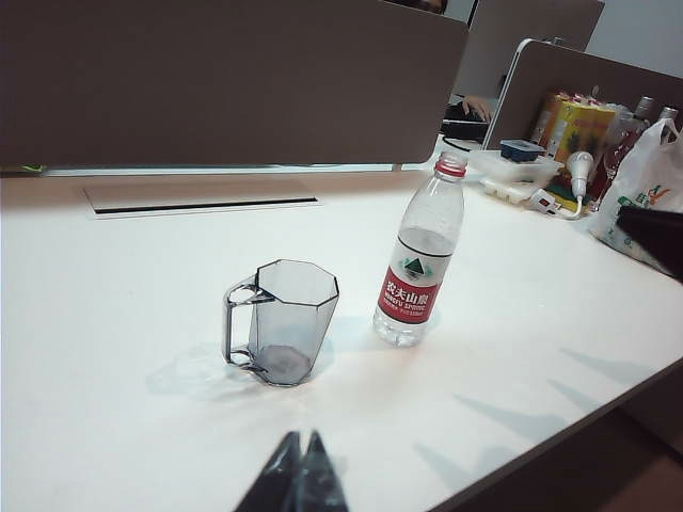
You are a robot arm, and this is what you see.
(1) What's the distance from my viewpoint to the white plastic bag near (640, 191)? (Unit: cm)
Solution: 95.6 cm.
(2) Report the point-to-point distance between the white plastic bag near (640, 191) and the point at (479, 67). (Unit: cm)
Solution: 61.9 cm.
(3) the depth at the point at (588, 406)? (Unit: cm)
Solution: 55.4 cm.
